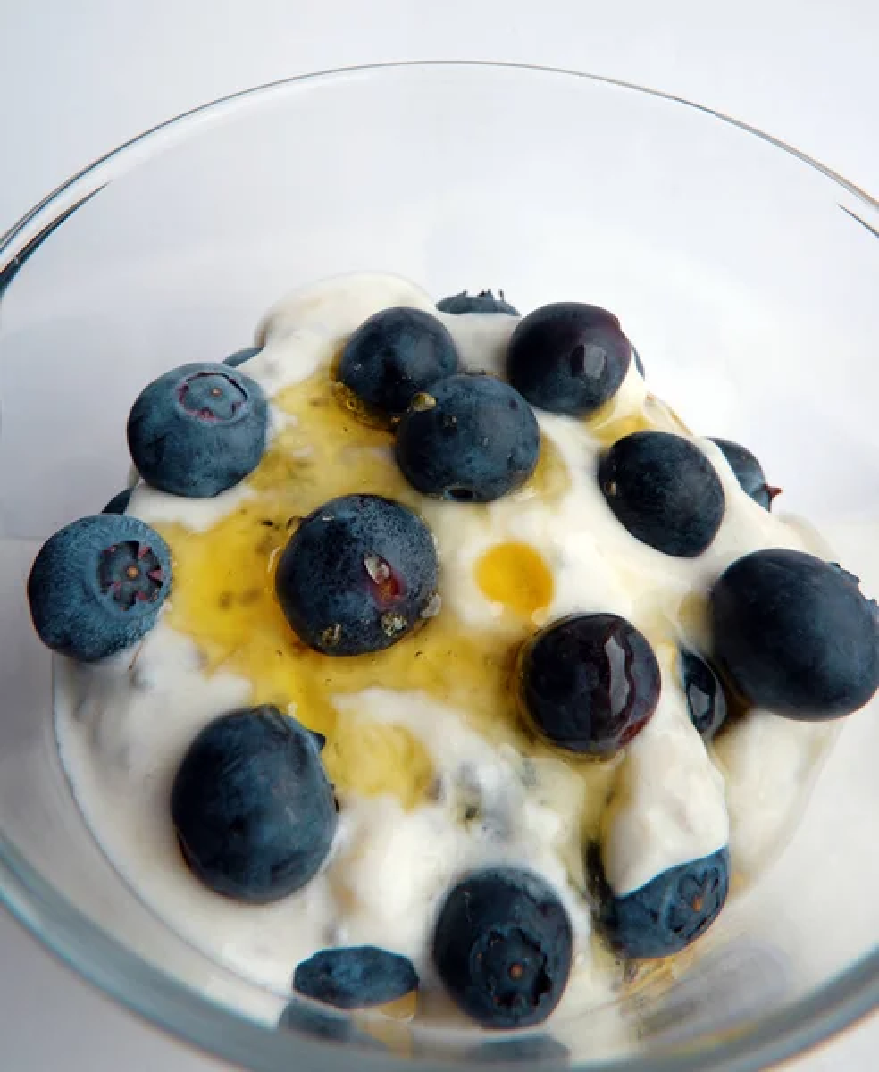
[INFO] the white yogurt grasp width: 69 mm
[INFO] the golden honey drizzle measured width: 44 mm
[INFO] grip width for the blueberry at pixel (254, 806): 16 mm
